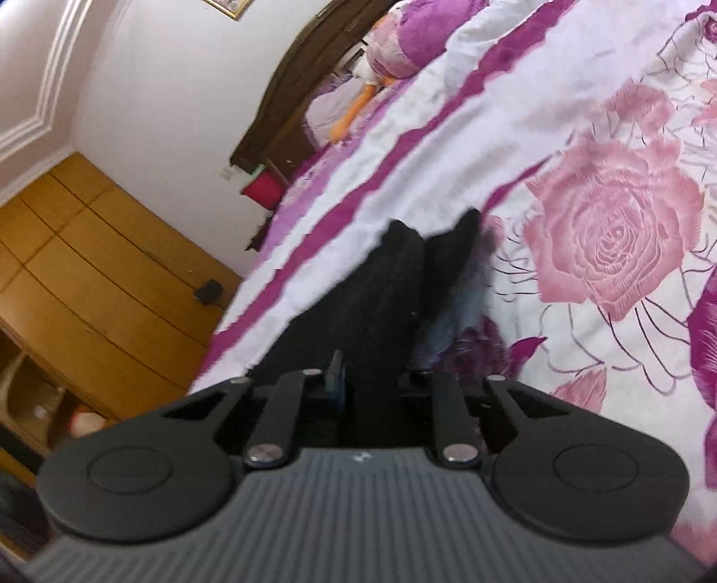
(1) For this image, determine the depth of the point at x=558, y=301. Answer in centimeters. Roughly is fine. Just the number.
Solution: 15
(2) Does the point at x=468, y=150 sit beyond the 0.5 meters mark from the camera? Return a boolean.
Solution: false
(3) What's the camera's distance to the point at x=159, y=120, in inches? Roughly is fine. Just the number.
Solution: 79
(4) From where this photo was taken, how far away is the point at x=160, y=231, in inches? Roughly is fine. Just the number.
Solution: 99
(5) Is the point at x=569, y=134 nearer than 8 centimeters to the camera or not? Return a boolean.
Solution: false
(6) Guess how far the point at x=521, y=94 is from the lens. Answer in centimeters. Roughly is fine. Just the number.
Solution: 26
